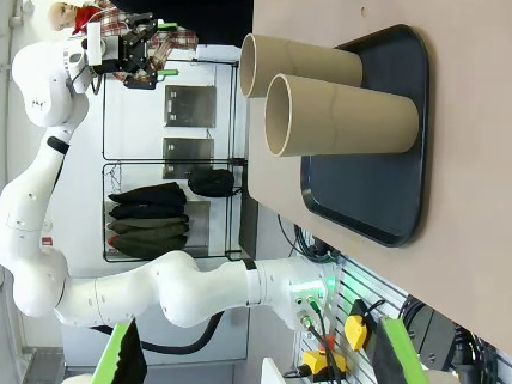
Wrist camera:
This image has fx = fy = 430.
The depth of the cup at 312,117 is forty-one centimetres.
Along the camera's viewing axis, the tray is fifty-six centimetres out.
The overall length of the cup at 312,117 works out to seventeen centimetres.
